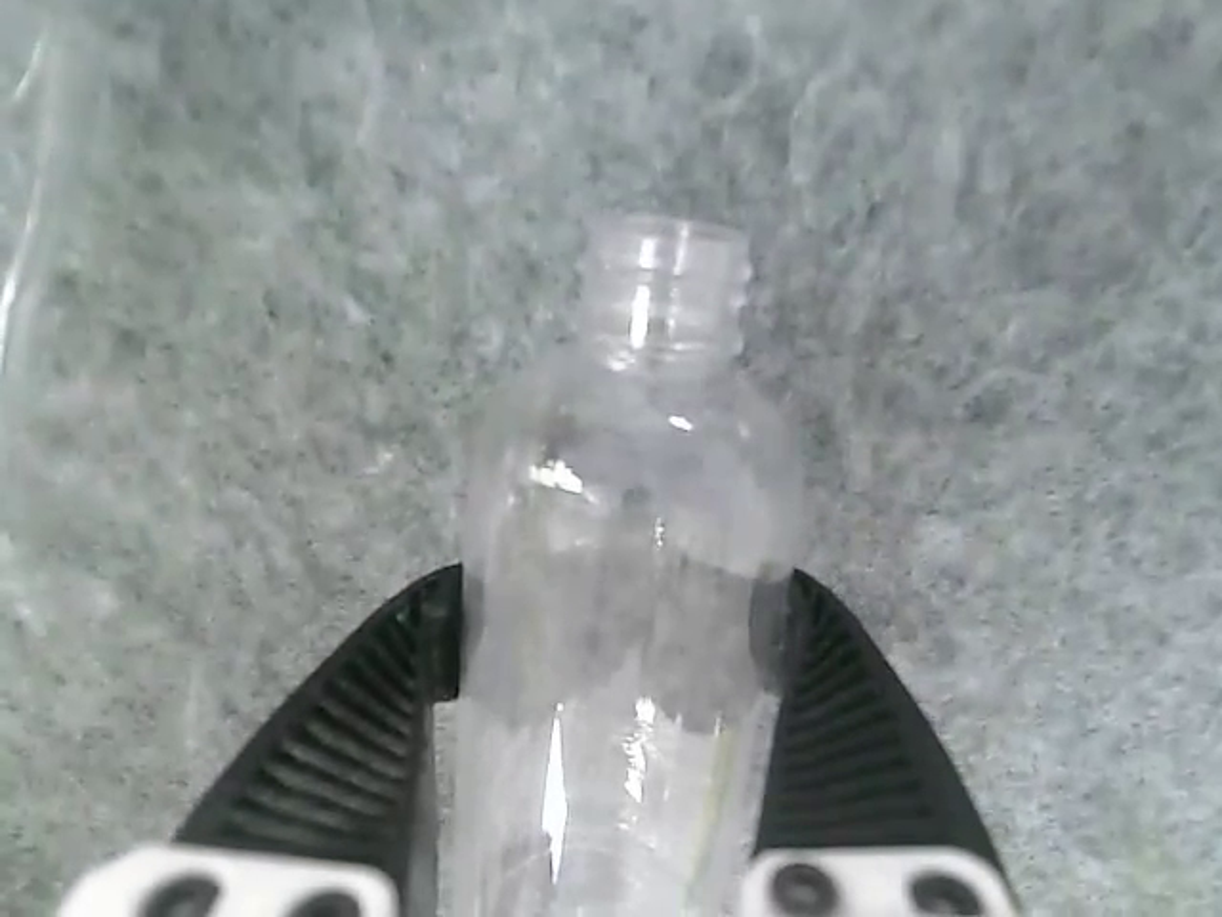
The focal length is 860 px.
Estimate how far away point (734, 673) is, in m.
0.131
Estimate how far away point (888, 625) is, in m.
0.140
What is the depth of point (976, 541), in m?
0.133
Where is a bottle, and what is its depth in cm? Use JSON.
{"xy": [634, 491], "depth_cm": 12.1}
